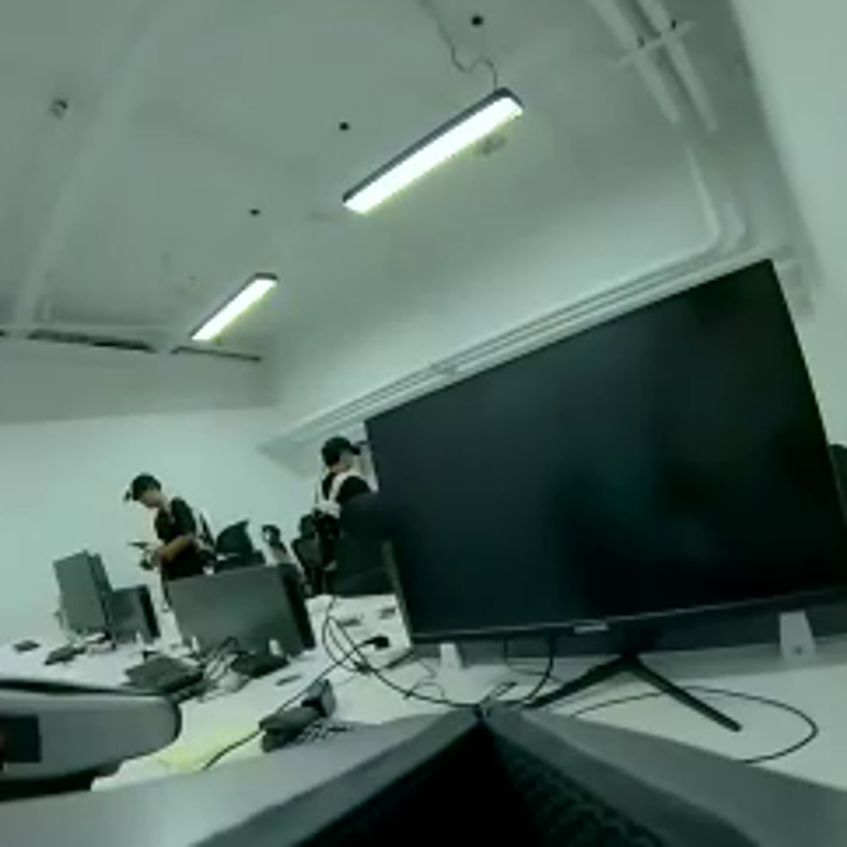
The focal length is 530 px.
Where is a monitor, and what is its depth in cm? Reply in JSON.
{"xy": [621, 460], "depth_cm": 58.6}
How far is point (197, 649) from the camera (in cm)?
145.5
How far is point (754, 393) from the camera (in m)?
0.508
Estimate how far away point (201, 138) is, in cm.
252.6
